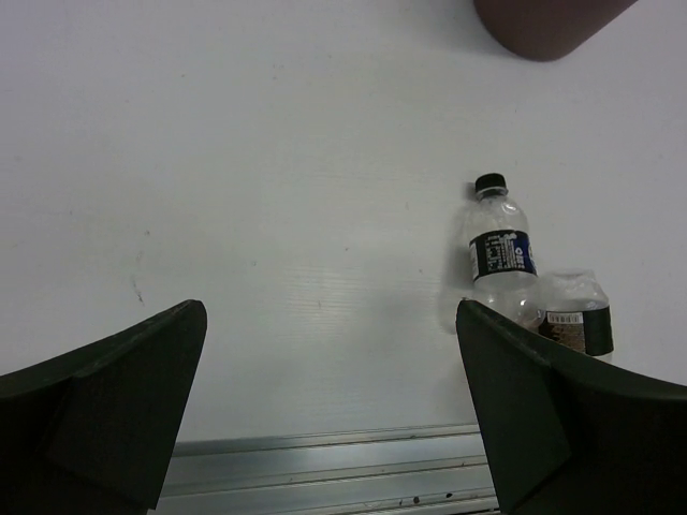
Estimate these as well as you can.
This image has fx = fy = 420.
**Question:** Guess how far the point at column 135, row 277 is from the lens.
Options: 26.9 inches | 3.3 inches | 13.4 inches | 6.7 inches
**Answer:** 13.4 inches

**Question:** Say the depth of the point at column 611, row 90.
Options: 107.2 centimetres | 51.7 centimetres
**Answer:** 51.7 centimetres

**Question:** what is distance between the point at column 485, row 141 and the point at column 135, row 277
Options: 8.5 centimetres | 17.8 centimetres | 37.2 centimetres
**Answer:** 37.2 centimetres

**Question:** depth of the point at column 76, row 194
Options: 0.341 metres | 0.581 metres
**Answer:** 0.341 metres

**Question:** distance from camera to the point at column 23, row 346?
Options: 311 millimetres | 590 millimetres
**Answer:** 311 millimetres

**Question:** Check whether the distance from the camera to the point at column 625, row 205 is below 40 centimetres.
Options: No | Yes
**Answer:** No

